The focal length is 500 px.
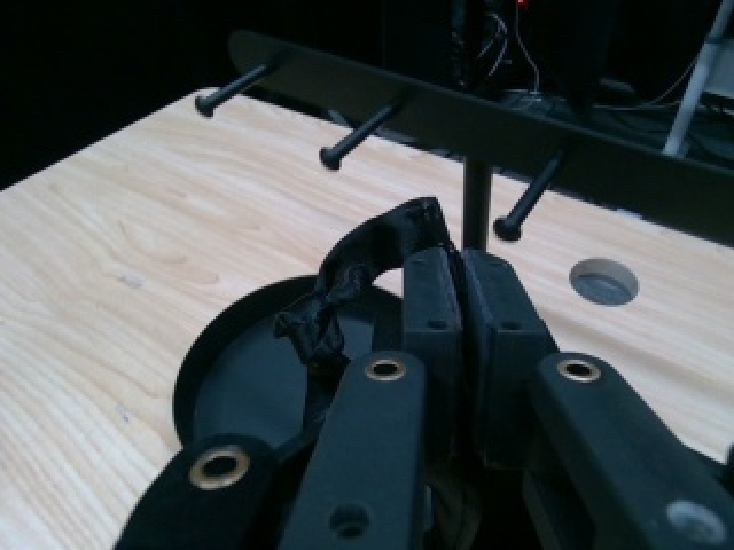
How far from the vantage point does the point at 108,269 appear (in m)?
0.432

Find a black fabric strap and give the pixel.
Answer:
(356, 269)

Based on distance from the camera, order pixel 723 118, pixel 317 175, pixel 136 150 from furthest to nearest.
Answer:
pixel 723 118 > pixel 136 150 > pixel 317 175

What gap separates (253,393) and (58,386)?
0.137 metres

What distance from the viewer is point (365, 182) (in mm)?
480

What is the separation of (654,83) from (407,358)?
1992mm

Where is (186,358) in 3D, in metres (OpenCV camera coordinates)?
(-0.109, 0.051, 0.316)

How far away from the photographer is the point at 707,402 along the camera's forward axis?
281 millimetres

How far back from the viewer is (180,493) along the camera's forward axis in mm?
56

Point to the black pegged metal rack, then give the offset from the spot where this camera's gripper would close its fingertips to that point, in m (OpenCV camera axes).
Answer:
(569, 150), offset (0.047, -0.047, 0.046)

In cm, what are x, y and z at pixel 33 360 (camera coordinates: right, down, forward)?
(-23.4, 6.1, 37.2)

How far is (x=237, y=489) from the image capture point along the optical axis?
0.057 meters

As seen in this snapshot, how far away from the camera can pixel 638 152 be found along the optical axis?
14.3 cm

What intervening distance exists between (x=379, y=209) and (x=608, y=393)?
1.288ft

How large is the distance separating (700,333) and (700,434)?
3.06 inches

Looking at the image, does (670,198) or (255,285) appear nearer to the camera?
(670,198)

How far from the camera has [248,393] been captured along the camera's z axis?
32.6 cm

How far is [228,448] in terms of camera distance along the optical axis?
6.3cm

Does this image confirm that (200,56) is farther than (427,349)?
Yes
